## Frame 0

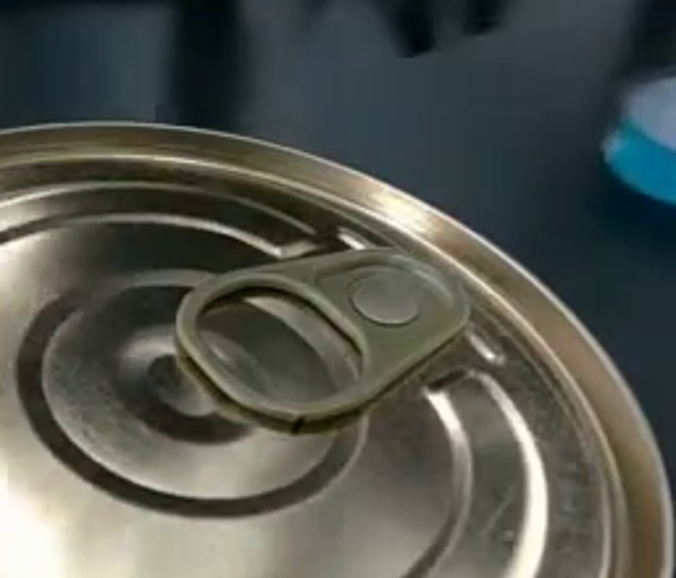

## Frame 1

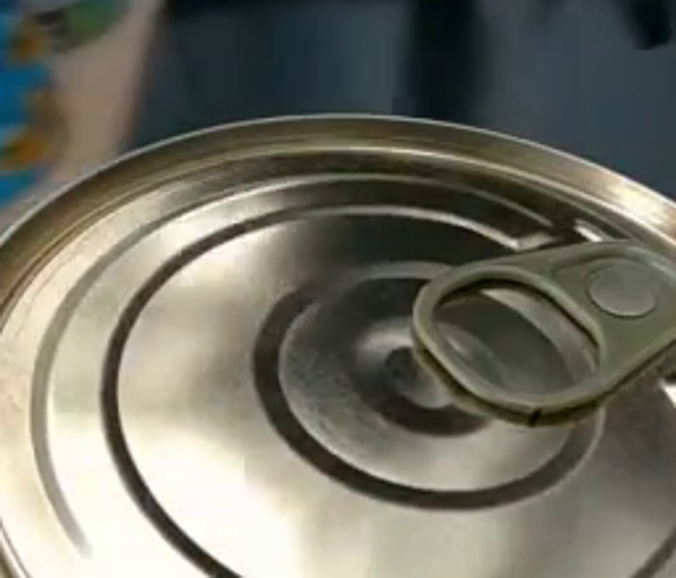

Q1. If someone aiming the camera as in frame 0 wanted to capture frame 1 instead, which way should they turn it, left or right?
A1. left

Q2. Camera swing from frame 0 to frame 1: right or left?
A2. left

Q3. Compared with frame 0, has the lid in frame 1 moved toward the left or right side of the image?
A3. right

